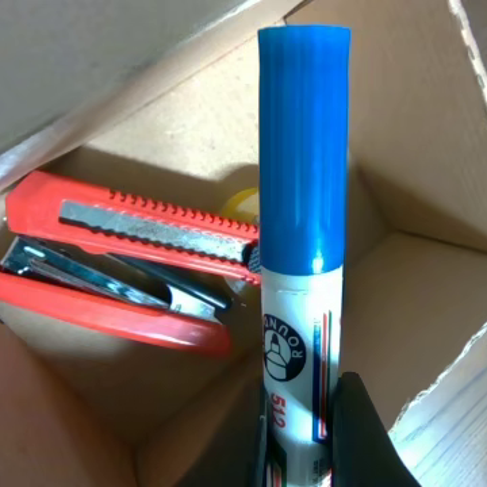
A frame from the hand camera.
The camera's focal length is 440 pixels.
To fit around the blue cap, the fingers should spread 0.015 m.
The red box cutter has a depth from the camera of 0.172 m.
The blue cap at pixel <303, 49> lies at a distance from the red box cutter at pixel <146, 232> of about 0.122 m.
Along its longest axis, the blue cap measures 0.039 m.
